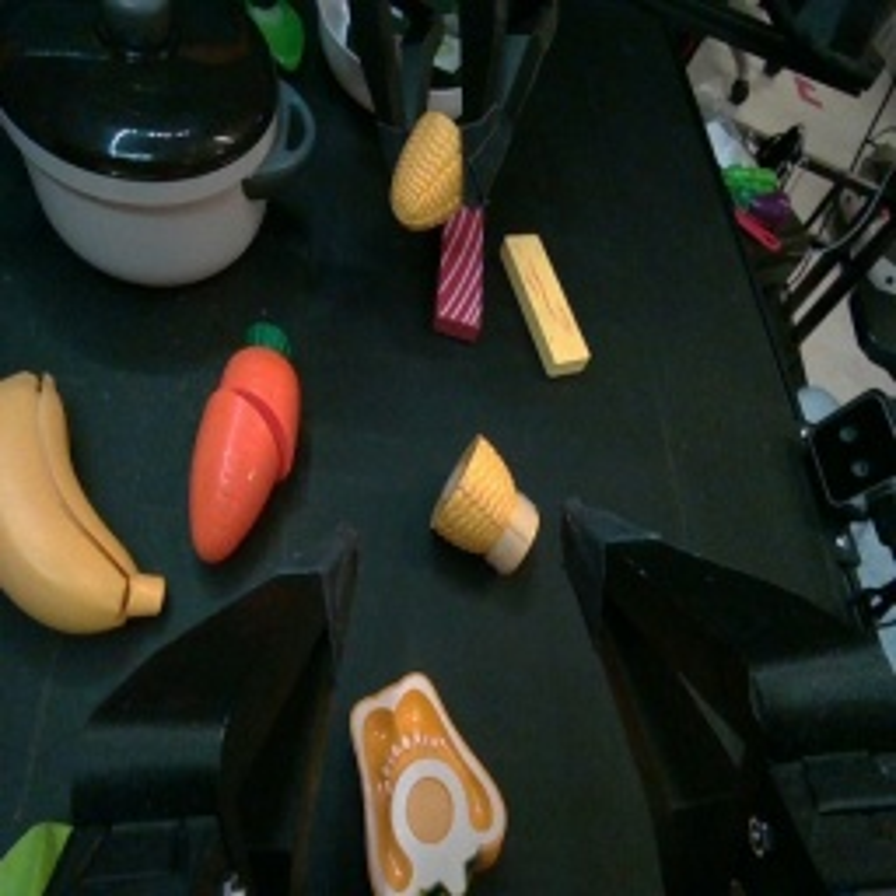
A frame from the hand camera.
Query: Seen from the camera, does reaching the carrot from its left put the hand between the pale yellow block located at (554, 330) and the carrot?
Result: no
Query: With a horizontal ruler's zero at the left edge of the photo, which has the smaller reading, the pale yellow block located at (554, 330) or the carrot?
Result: the carrot
